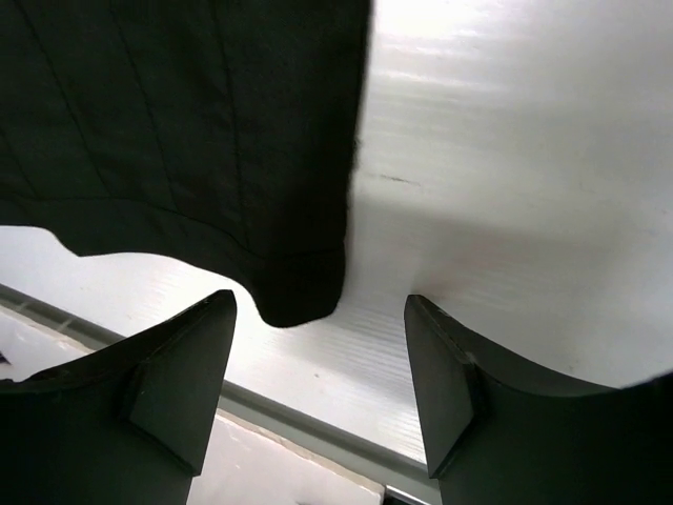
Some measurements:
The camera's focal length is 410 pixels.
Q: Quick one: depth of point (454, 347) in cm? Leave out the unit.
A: 9.4
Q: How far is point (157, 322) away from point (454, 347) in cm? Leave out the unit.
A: 21.1
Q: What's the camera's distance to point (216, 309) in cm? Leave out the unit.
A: 12.7
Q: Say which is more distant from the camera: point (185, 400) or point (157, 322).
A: point (157, 322)
